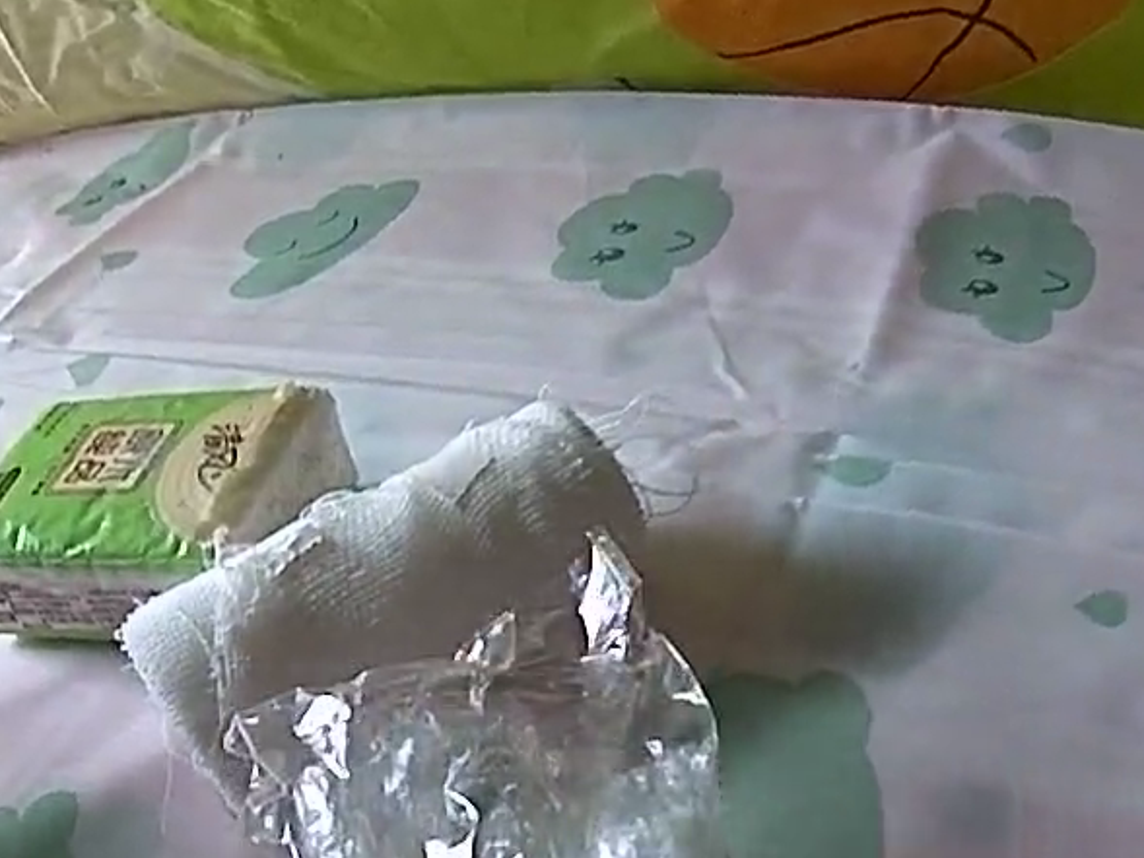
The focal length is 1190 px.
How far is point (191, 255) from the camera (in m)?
0.339
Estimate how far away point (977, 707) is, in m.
0.169
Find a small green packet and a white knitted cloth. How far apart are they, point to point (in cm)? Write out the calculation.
Small green packet: at (111, 501), depth ≈ 20.3 cm
White knitted cloth: at (391, 571), depth ≈ 17.0 cm
Difference across the image ≈ 5.6 cm
Depth difference = 20.3 - 17.0 = 3.3 cm
Total distance = √(difference across the image² + depth difference²) = √(5.6² + 3.3²) = 6.5 cm
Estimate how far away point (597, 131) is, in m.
0.336
